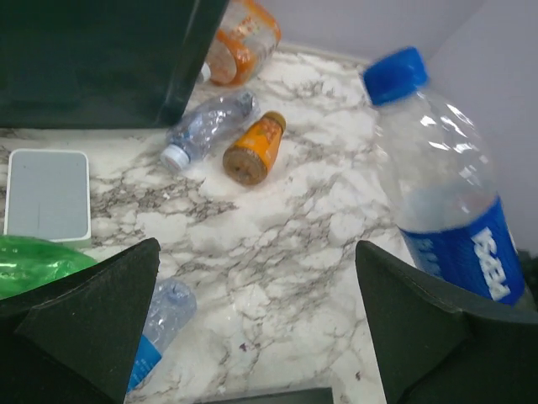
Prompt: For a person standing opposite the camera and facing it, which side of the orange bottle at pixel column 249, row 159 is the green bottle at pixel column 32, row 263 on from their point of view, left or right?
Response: right

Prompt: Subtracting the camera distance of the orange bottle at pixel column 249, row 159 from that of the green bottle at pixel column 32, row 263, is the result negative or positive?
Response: negative

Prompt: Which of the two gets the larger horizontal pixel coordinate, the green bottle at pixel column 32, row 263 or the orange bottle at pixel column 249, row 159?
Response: the orange bottle

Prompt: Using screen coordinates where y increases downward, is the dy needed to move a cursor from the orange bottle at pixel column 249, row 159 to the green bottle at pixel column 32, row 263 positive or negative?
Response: positive

